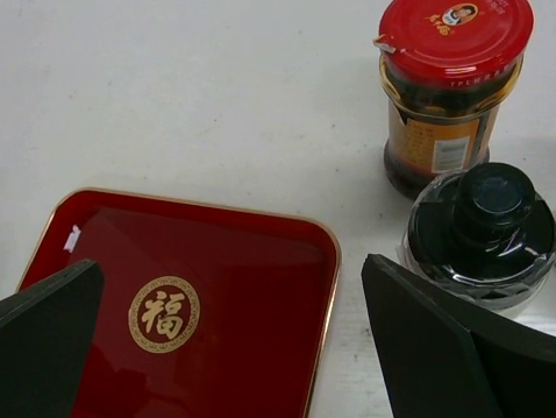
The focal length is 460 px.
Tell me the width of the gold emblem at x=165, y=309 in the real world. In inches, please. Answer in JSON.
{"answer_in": 2}
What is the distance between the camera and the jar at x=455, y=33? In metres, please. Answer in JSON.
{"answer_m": 0.20}
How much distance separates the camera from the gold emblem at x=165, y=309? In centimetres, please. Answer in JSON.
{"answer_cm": 33}
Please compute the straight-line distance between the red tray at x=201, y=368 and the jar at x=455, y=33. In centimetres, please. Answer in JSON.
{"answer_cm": 24}
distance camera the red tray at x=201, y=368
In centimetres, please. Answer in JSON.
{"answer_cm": 30}
